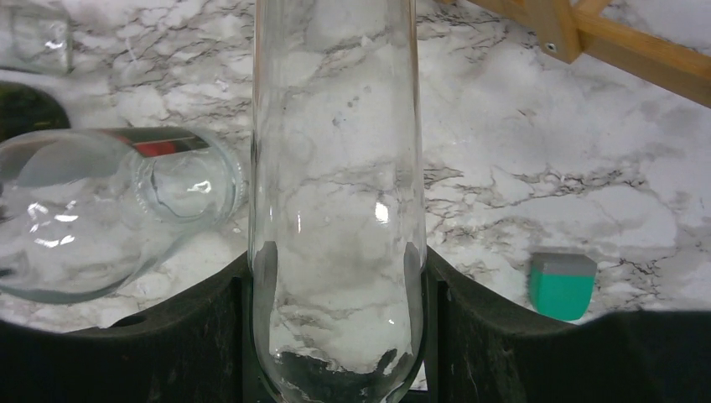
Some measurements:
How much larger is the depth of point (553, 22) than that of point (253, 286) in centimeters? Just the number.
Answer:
6.5
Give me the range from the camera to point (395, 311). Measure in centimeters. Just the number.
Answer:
11.5
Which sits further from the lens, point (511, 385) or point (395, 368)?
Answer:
point (395, 368)
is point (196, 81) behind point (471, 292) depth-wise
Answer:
yes
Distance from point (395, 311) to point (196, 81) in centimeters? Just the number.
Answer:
26.8
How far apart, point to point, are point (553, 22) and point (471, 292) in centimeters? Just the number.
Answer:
15.5
